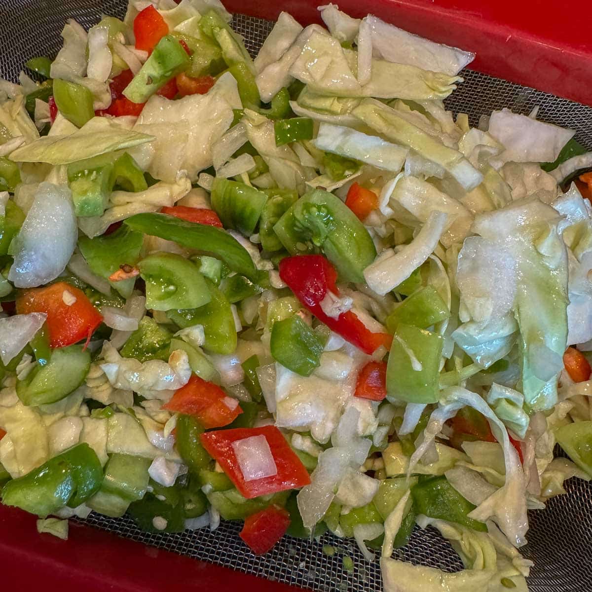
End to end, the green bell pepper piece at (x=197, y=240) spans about 44 millimetres.
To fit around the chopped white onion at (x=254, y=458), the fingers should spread 12 millimetres.
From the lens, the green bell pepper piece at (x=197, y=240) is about 261 millimetres away.
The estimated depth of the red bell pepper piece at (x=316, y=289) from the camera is 268 millimetres.
